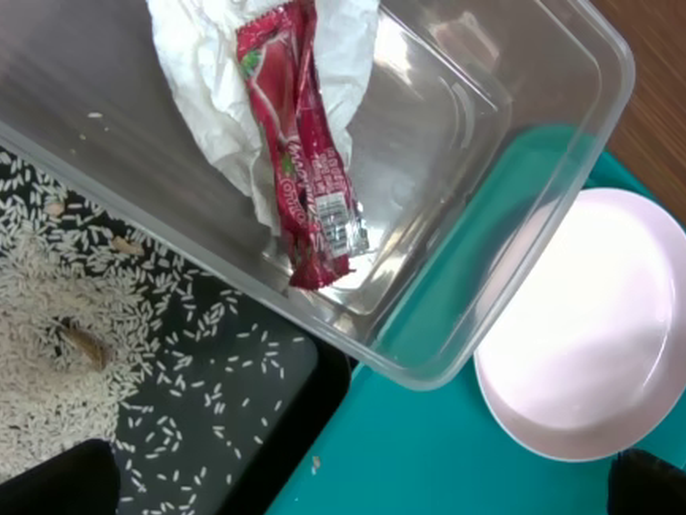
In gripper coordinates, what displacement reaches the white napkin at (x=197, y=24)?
Left 7.9cm; up 7.7cm; forward 19.6cm
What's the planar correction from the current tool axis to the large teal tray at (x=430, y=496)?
Right 4.3cm; down 20.9cm
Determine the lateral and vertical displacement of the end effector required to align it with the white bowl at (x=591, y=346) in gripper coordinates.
Right 16.1cm; down 12.8cm
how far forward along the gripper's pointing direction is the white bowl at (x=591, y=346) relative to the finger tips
About 24.2cm
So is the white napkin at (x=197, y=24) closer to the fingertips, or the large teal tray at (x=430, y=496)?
The white napkin
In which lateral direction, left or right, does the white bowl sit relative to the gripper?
Right
